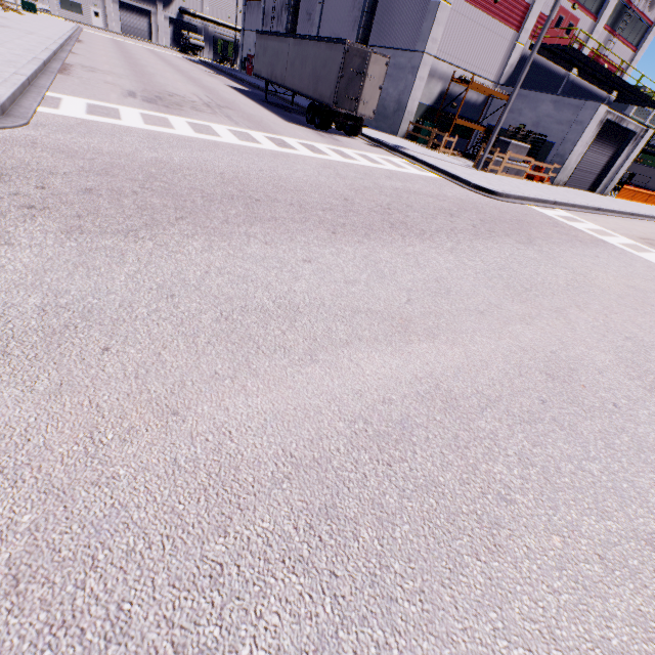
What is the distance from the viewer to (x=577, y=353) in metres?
4.80

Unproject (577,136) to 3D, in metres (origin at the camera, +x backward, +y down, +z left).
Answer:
(-21.20, -12.36, -16.20)

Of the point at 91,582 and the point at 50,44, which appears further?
the point at 50,44

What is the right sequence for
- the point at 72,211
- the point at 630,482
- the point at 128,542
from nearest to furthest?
1. the point at 128,542
2. the point at 630,482
3. the point at 72,211

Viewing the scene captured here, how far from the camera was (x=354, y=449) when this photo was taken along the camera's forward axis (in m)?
2.61

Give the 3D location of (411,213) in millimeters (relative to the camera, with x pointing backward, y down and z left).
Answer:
(-8859, -3087, -2284)

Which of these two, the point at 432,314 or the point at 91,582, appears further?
the point at 432,314

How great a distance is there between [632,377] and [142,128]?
12236mm

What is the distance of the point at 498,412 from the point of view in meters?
3.37

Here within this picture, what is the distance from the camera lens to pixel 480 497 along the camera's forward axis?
2.54 m

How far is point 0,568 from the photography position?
5.27 feet

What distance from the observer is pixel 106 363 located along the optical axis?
270cm

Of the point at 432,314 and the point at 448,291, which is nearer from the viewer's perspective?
the point at 432,314

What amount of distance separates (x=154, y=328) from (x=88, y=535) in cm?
181

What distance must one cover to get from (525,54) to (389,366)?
109 feet

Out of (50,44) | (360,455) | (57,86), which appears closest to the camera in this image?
(360,455)

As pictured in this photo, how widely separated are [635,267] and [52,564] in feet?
46.4

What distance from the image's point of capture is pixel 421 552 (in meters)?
2.13

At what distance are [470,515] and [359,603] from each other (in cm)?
105

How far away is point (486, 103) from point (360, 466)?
32258mm

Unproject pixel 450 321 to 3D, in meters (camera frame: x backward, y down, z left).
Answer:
(-4.64, -0.08, -1.75)

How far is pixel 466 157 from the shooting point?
2586 cm

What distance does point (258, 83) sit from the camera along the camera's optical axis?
36.5 m
